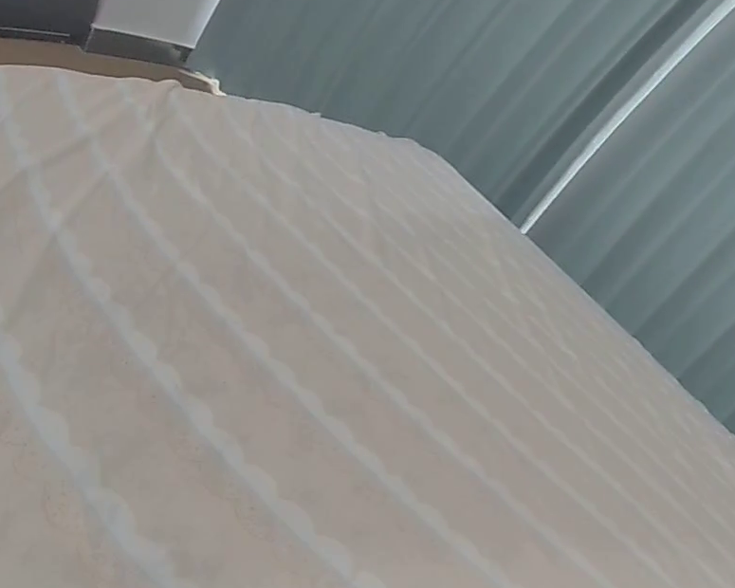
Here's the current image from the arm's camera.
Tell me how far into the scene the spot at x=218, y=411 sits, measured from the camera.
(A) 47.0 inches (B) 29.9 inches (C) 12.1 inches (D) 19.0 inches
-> (C)
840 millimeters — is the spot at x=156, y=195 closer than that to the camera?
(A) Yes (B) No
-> (A)
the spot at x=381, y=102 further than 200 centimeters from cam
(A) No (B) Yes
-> (A)
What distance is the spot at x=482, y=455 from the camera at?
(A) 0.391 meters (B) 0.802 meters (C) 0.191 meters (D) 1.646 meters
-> (A)
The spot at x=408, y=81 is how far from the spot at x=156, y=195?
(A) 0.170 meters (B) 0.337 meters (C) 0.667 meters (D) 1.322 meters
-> (D)
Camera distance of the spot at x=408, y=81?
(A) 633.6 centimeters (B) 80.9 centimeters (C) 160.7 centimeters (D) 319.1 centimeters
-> (C)
